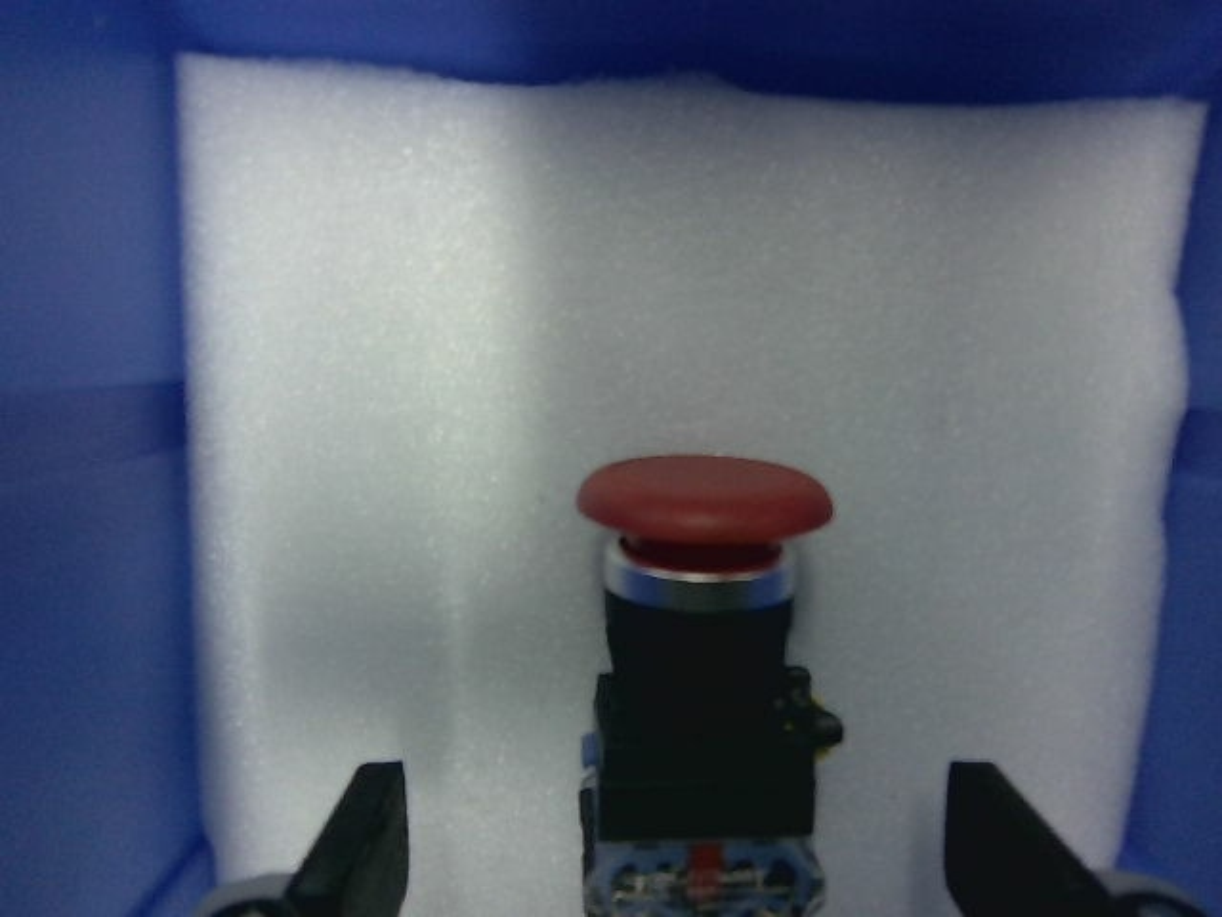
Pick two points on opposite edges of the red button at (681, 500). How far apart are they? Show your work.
Real span ≈ 3.7 cm
Opposite edges: (577, 500), (829, 500)
Span in pixels = 829 - 577 = 252 px
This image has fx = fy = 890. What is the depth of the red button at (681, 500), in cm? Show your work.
Depth = focal length × real span / span in pixels = 890 × 3.7 / 252 = 13.1 cm
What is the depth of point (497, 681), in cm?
16.0
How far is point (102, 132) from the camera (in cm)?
12.6
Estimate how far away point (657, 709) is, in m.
0.13
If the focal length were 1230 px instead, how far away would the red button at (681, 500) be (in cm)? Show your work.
Depth = focal length × real span / span in pixels = 1230 × 3.7 / 252 = 18.1 cm
